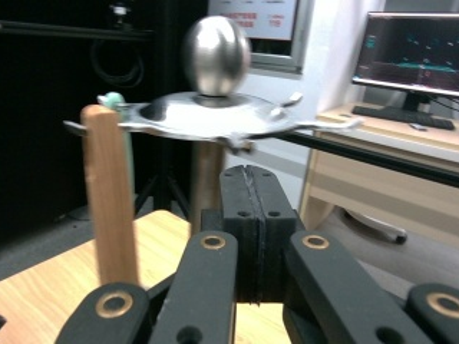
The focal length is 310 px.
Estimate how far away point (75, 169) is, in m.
1.619
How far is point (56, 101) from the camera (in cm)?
141.1
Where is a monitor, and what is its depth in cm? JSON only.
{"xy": [433, 53], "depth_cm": 143.0}
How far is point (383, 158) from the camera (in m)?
1.029
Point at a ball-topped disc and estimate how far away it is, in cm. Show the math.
Position in the image: (215, 46)
Opposite edges: (184, 55), (250, 55)
Size in the image = 250 − 184 = 66 px
Physical size ≈ 3.0 cm
Distance from the camera = focal length × physical size / size in the image = 310 × 3.0 / 66 = 14.1 cm
